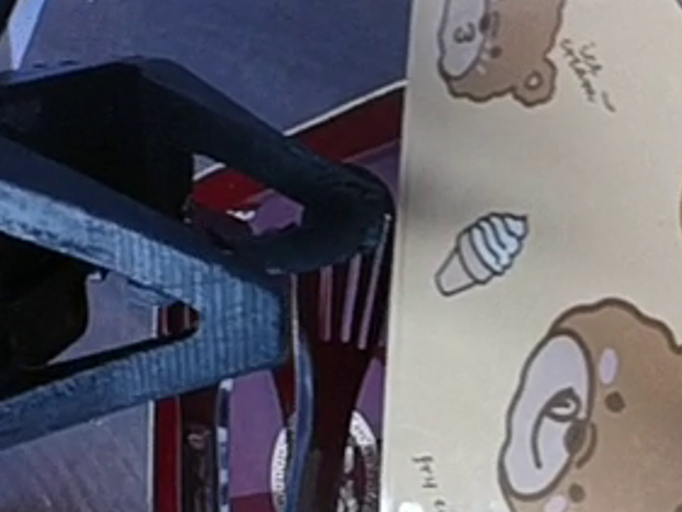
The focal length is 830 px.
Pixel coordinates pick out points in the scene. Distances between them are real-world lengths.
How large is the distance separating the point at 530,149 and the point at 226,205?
7.89 inches

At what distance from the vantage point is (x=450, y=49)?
18.1 cm

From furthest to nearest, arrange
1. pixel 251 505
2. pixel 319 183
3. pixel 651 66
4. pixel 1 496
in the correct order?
pixel 1 496 → pixel 251 505 → pixel 319 183 → pixel 651 66

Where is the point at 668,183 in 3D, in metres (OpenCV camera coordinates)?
(0.056, -0.013, 0.134)

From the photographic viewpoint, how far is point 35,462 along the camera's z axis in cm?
46.1

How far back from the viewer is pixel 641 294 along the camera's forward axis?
0.135 metres

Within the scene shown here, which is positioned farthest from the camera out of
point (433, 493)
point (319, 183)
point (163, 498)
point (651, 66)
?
point (163, 498)

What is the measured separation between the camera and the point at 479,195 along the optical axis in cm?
16.7

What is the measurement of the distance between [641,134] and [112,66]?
5.22 inches

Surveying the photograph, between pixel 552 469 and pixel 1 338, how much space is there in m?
0.107

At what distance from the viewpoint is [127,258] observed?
13.5 cm

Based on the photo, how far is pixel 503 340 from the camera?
157mm

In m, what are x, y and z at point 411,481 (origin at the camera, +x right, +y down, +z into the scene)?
(0.014, 0.048, 0.172)

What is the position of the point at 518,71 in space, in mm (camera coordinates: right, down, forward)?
(36, -38, 164)

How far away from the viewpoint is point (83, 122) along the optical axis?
19.7 centimetres

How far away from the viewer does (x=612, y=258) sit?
0.140m

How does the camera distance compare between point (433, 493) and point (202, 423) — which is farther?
point (202, 423)

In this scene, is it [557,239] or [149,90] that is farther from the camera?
[149,90]

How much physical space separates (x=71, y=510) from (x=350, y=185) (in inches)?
11.99

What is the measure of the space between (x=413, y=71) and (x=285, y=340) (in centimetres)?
8.1

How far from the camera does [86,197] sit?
13.6cm

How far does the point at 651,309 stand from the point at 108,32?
0.443 metres
